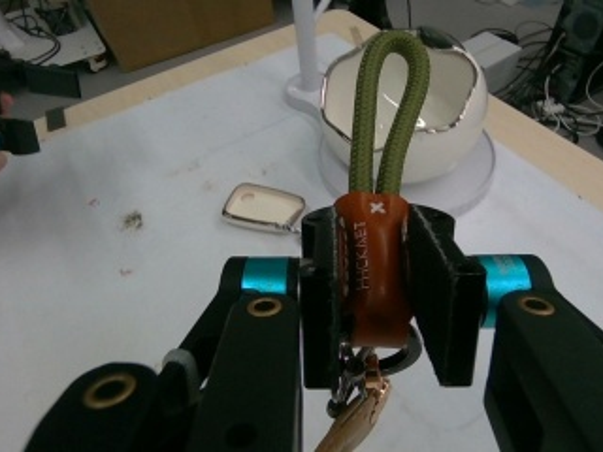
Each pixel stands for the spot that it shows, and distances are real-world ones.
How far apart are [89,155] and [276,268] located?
430 millimetres

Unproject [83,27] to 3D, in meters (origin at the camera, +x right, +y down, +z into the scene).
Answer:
(-0.968, -0.889, 1.892)

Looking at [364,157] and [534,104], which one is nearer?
[364,157]

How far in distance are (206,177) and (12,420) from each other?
0.236m

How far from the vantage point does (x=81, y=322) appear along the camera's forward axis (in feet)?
1.055

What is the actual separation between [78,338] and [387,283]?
29.4 centimetres

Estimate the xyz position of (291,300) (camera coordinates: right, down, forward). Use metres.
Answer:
(-0.002, 0.013, 0.071)

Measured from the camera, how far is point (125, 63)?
5.797ft

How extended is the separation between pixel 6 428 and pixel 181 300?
5.16 inches

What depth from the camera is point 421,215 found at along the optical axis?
0.099 metres

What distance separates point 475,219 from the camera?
342mm

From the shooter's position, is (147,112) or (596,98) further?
(596,98)

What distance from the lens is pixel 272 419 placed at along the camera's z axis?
4.7cm

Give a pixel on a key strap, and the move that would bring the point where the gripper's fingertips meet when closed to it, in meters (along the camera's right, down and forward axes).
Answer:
[372, 274], offset (0.000, 0.005, -0.015)

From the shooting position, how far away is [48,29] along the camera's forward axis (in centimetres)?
188.5

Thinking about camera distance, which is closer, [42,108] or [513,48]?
[513,48]

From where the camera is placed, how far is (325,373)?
8.2cm

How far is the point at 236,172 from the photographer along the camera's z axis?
0.407m
